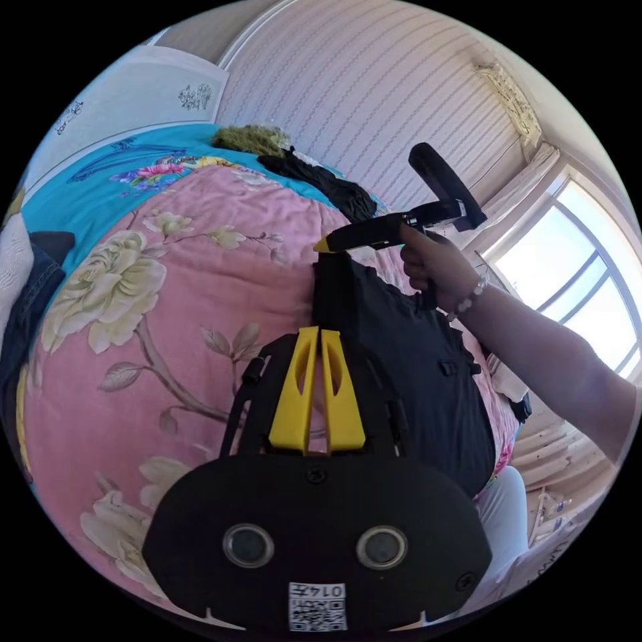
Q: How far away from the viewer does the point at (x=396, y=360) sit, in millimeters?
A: Around 341 millimeters.
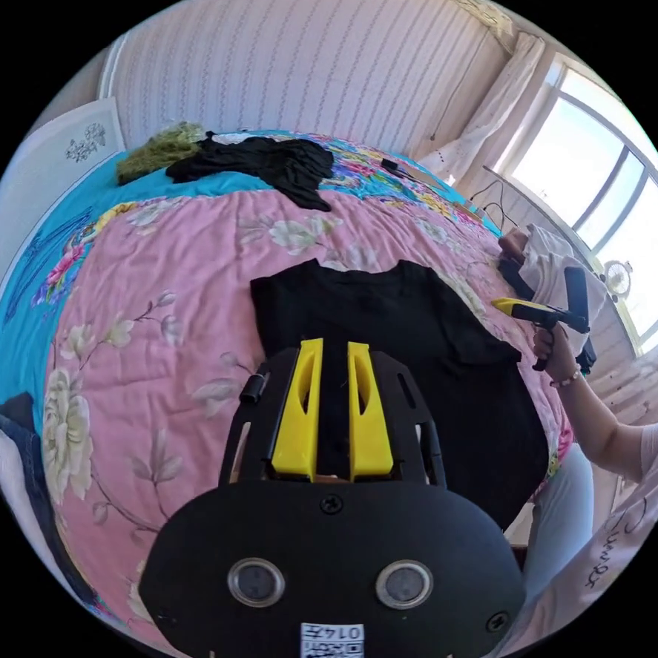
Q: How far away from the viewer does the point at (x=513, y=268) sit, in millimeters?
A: Around 619 millimeters.
